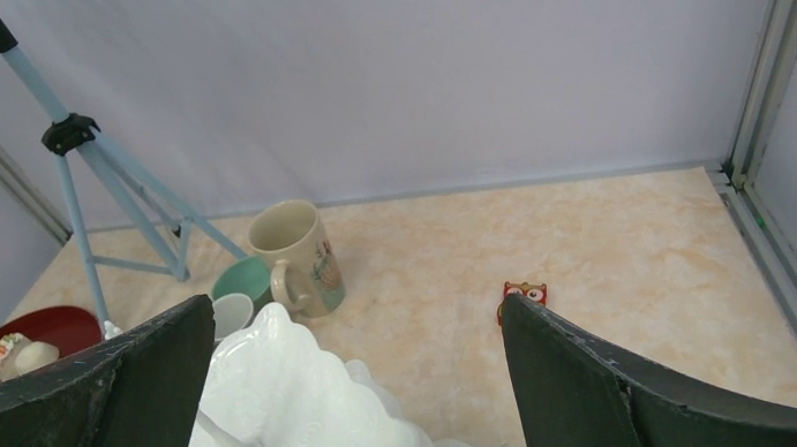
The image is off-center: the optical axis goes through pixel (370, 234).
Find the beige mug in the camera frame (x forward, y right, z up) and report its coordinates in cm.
(63.4, -12.3, 0.1)

